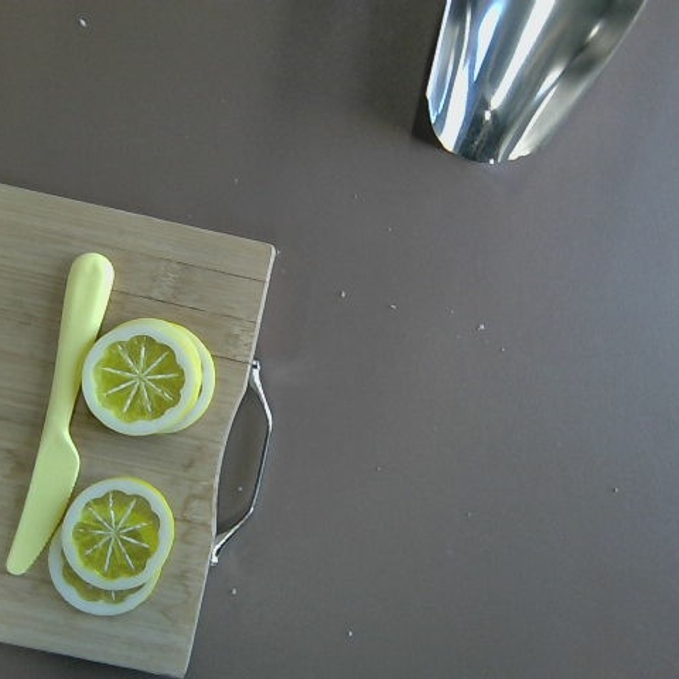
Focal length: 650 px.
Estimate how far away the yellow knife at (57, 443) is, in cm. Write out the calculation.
True size: about 16.8 cm
Edge pixels: (32, 563), (98, 255)
Apparent size = sqrt((98 - 32)^2 + (563 - 255)^2) = 315 px
Depth = focal length * true size / apparent size = 650 * 16.8 / 315 = 34.7 cm
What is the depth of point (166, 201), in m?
0.363
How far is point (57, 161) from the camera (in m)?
0.361
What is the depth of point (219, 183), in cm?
36.4
